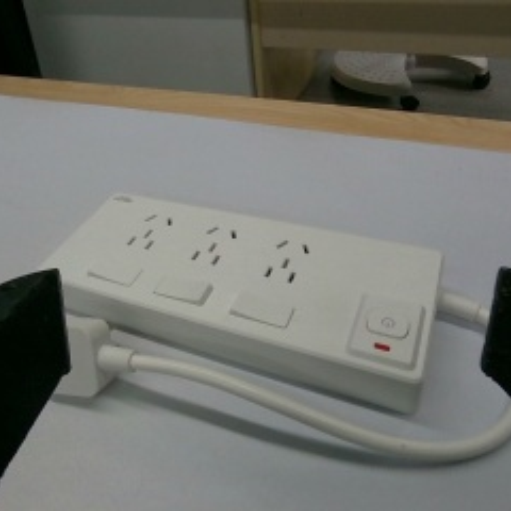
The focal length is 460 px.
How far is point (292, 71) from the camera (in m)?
1.741
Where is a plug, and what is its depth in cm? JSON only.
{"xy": [81, 354], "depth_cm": 21.0}
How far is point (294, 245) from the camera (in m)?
0.258
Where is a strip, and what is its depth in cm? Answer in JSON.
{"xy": [252, 279], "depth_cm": 24.1}
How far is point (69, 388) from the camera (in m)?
0.217
